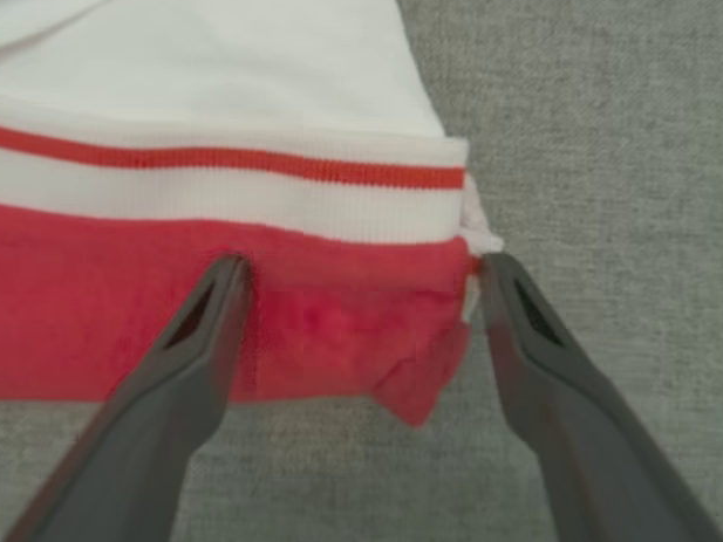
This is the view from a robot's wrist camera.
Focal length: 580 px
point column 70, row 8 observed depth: 0.103 m
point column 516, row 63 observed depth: 0.115 m
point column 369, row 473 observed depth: 0.110 m
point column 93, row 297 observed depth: 0.106 m
